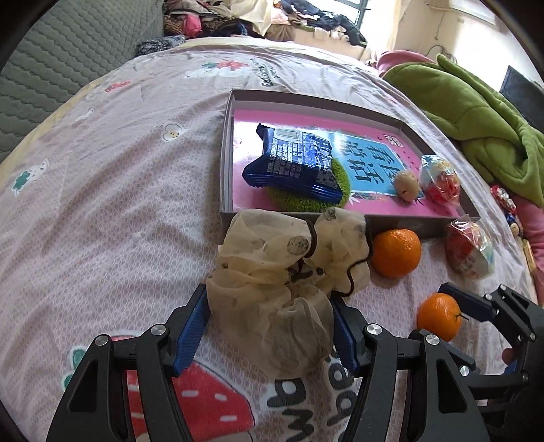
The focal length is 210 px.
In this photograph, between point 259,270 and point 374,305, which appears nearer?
point 259,270

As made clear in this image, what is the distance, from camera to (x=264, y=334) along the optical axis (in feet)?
0.27

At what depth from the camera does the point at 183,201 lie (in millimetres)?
152

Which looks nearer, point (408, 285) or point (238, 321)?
point (238, 321)

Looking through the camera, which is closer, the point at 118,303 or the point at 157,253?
the point at 118,303

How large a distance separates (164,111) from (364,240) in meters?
0.29

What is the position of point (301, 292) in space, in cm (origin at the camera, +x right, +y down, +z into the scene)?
(1.5, 2.6, 9.1)

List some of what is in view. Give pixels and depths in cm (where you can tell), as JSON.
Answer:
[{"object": "shallow grey box", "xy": [227, 149]}, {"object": "bed", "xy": [102, 190], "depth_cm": 14.3}, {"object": "red candy packet", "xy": [440, 180], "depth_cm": 17.5}, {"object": "blue snack pack", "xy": [292, 159], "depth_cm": 12.7}, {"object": "green scrubber", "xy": [305, 201], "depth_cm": 14.2}, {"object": "green blanket", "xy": [476, 119]}]

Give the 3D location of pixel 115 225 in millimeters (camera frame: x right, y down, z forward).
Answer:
(-120, -6, 132)

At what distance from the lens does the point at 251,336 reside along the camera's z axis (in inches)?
3.40

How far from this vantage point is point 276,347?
0.08m

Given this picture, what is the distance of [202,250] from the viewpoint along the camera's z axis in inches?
5.20

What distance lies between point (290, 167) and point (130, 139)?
19.3 cm

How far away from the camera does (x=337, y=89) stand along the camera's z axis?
0.39m

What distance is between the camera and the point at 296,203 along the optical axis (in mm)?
143

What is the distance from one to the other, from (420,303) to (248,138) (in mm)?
226

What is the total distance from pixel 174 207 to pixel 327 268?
118 mm

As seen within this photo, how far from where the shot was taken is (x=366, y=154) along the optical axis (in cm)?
22.9
